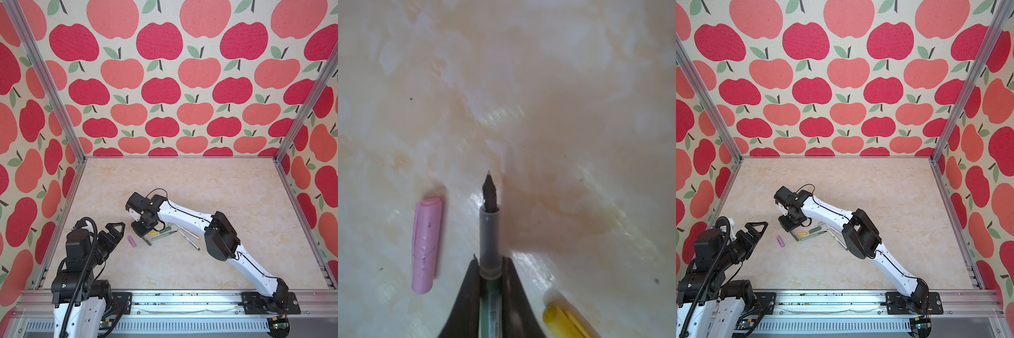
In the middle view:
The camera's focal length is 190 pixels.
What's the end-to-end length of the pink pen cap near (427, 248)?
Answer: Around 5.9 cm
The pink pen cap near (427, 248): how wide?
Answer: Around 1.7 cm
